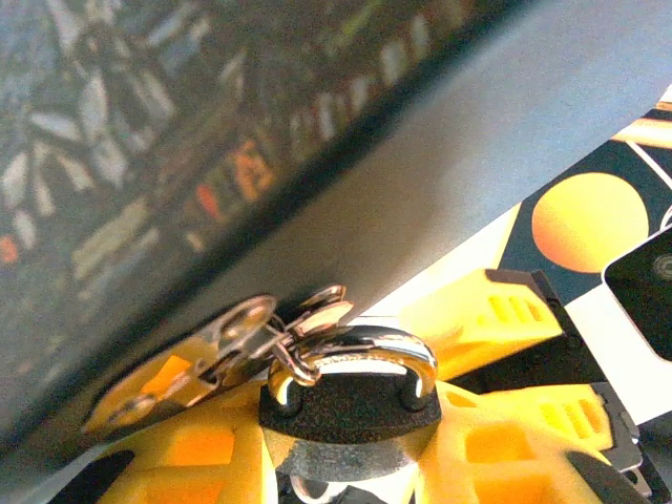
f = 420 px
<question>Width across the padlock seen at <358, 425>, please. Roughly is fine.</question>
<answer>3 centimetres.</answer>
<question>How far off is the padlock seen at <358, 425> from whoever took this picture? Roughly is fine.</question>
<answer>7 centimetres.</answer>
